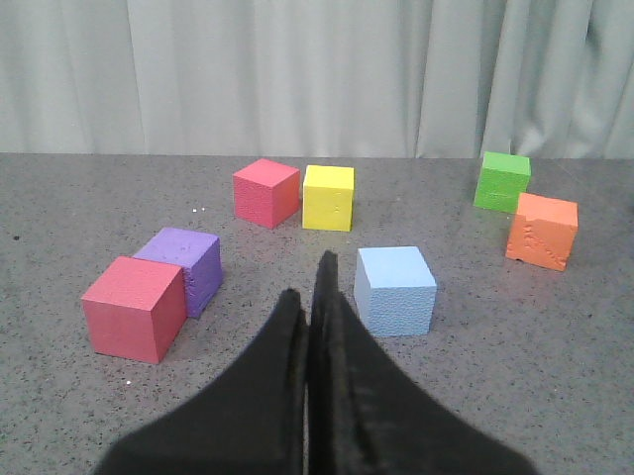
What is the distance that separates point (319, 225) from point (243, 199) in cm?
10.1

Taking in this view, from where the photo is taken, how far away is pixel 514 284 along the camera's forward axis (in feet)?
1.73

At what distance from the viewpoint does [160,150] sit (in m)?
0.79

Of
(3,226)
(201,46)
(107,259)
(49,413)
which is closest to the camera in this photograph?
(49,413)

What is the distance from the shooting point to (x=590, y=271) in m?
0.55

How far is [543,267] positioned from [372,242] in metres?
0.19

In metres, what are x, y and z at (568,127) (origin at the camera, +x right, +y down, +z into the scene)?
(0.414, -0.146, 0.810)

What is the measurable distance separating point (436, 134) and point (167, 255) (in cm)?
50.7

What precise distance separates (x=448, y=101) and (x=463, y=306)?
386 mm

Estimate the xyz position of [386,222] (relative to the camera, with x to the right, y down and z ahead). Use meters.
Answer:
(0.090, 0.008, 0.631)

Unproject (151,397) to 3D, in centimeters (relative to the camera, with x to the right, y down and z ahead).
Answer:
(-13.1, 14.3, 38.6)

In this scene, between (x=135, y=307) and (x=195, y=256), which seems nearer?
(x=135, y=307)

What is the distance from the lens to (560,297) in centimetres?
50.9

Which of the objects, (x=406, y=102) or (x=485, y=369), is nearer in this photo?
(x=485, y=369)

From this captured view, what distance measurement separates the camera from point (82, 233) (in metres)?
0.58

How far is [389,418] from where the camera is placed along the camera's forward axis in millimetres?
63

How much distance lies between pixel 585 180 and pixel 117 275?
2.248 feet

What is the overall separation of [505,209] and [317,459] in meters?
0.63

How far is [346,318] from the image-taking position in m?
0.10

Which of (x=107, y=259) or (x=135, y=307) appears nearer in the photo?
(x=135, y=307)

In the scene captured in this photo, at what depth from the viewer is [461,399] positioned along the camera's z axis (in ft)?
1.29

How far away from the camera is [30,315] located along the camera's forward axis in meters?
0.46

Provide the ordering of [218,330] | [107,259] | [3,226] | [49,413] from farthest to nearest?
[3,226], [107,259], [218,330], [49,413]
